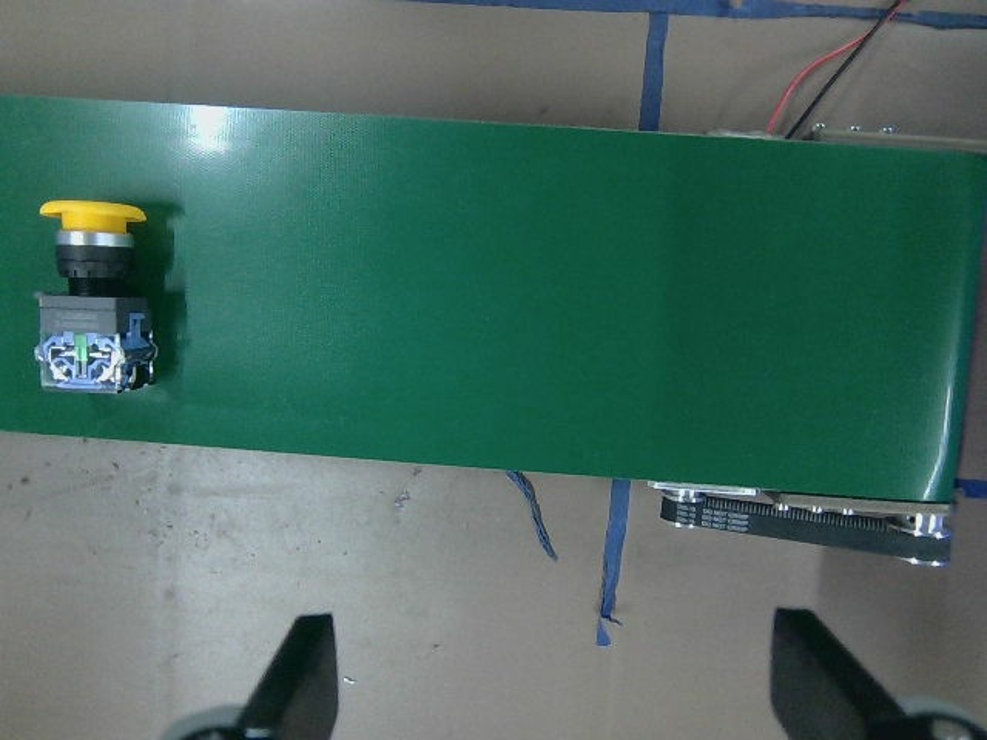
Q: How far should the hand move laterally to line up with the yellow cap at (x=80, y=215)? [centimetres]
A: 18 centimetres left
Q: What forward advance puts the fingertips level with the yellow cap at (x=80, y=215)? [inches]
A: 6 inches
